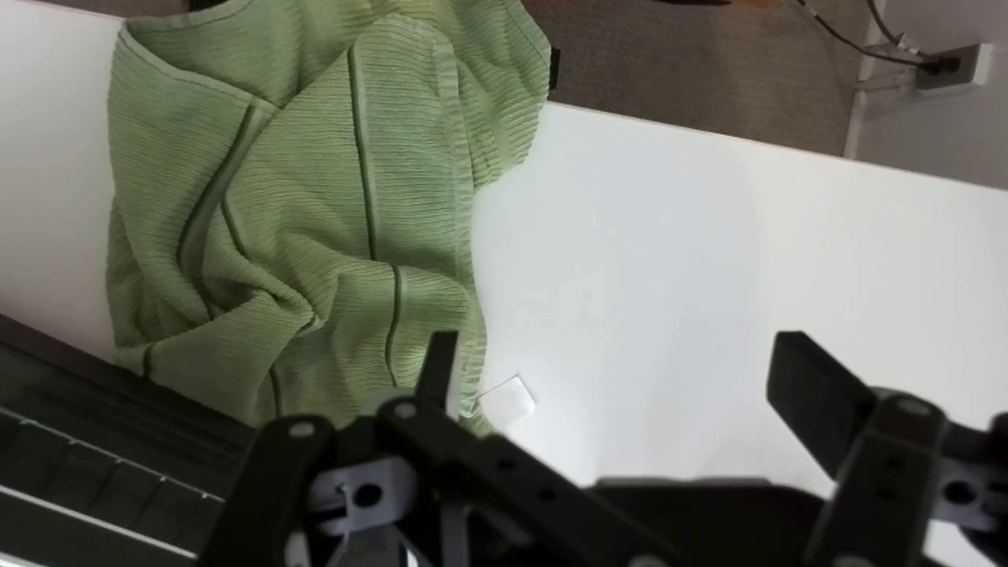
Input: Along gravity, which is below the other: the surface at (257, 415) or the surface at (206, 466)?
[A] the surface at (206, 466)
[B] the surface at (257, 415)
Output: B
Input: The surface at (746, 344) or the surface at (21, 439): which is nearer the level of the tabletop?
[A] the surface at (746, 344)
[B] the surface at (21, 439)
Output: A
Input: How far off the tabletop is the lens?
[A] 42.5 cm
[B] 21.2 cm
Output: A
